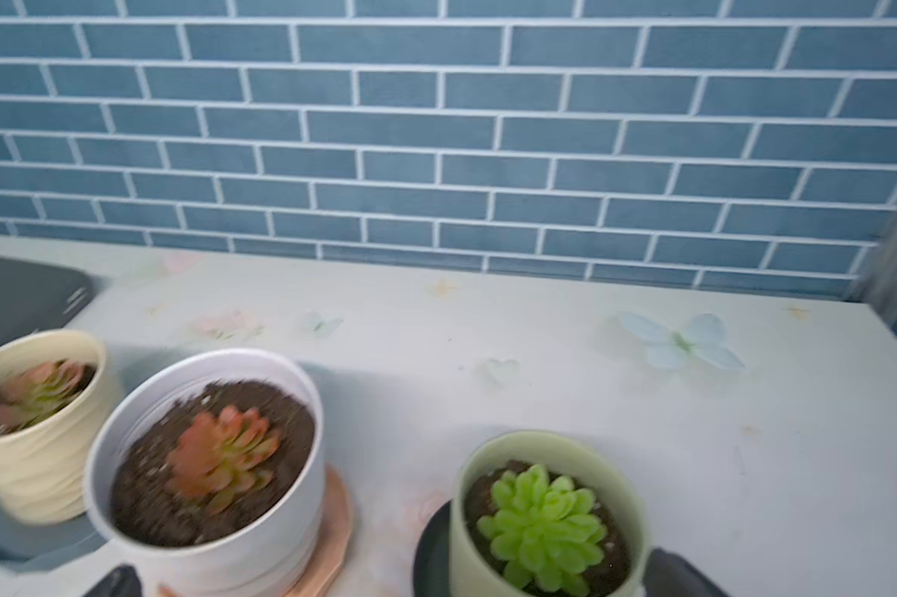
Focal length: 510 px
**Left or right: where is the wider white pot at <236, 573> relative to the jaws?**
left

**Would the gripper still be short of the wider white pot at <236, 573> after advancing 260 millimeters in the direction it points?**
no

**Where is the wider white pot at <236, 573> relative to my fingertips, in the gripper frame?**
left: 79 millimeters, down: 161 millimeters, forward: 117 millimeters

